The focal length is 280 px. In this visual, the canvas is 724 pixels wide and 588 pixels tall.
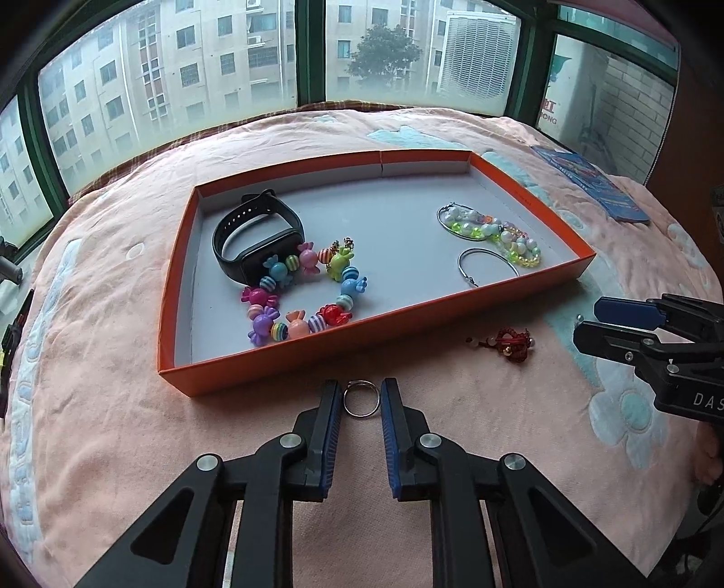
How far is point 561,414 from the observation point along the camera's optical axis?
11.8 centimetres

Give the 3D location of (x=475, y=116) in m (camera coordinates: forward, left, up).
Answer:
(0.464, -0.250, 0.438)

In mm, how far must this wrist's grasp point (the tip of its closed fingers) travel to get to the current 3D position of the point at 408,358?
28

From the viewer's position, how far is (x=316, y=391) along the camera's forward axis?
127 mm

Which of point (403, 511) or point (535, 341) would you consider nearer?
point (403, 511)

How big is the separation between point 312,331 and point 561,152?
0.642 m

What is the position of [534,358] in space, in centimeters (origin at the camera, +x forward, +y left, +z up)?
(14.0, -10.1, -2.6)

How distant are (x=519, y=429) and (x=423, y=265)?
0.388 feet

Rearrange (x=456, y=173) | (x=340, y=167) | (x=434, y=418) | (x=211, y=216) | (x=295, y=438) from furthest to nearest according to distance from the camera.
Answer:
(x=456, y=173)
(x=340, y=167)
(x=211, y=216)
(x=434, y=418)
(x=295, y=438)

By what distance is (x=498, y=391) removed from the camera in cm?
12.8

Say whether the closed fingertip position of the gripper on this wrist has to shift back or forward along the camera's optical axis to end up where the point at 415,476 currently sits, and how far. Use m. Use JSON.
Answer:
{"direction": "back", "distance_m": 0.063}

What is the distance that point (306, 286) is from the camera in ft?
0.550

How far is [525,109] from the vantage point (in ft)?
1.806

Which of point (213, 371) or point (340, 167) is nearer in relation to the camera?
point (213, 371)

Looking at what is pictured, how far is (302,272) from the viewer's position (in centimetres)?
17.4

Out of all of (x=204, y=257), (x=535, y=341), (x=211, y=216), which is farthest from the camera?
(x=211, y=216)

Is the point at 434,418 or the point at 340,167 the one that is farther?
the point at 340,167

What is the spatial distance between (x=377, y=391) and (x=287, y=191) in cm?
20.4

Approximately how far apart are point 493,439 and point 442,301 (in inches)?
2.83

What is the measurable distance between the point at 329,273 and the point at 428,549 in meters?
0.160

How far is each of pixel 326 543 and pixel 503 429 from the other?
9.7 cm

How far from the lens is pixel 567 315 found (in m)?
0.161

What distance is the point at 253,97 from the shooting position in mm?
390

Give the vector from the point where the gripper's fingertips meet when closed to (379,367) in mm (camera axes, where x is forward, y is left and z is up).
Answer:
(5, -9, 9)

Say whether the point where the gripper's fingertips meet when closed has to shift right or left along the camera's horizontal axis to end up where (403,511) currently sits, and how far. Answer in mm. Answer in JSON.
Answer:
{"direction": "right", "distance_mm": 17}

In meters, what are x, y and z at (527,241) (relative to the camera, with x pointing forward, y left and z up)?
(0.199, -0.139, 0.061)

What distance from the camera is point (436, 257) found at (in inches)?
7.38
